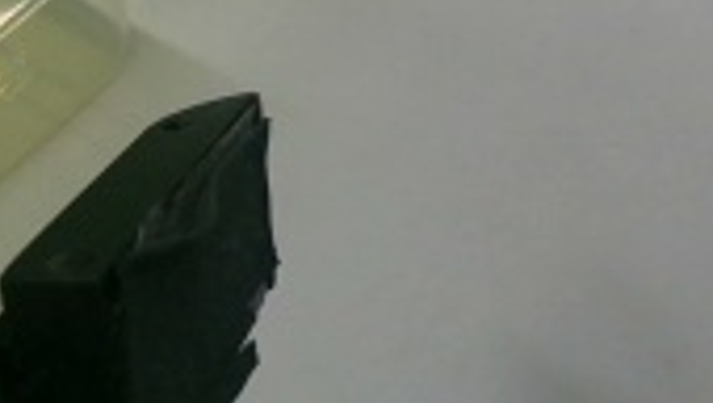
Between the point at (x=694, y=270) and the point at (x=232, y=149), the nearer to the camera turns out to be the point at (x=232, y=149).
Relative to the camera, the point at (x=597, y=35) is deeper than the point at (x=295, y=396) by 3 centimeters.
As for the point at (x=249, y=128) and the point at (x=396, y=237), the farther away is the point at (x=396, y=237).
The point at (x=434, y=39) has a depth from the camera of 19 centimeters.
